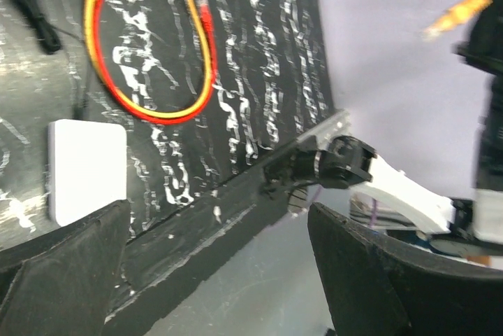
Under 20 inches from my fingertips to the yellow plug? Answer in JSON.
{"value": true}
